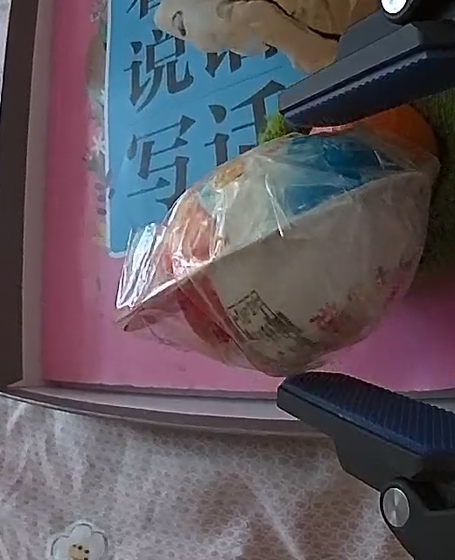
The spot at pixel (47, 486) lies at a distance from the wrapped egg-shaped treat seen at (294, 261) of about 20 centimeters.
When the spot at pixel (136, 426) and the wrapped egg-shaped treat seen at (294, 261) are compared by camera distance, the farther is the spot at pixel (136, 426).
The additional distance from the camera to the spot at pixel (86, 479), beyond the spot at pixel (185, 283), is 12 centimeters.
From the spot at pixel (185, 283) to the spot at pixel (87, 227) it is 15 centimeters.
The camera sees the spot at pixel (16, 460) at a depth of 26 centimeters.
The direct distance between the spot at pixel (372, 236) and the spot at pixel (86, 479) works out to 19 centimeters.
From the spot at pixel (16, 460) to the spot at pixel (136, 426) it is 9 centimeters.
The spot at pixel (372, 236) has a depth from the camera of 10 centimeters.
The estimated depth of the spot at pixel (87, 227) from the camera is 25 centimeters.
